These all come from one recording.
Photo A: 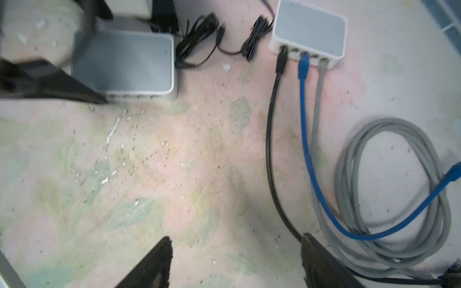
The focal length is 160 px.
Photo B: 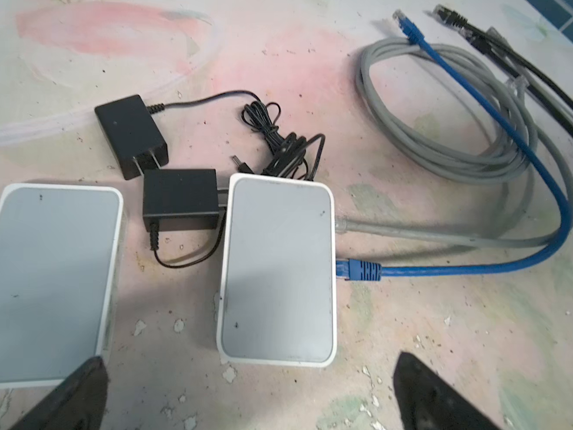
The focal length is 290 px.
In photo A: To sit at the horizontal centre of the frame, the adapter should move left.
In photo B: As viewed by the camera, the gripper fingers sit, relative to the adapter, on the right.
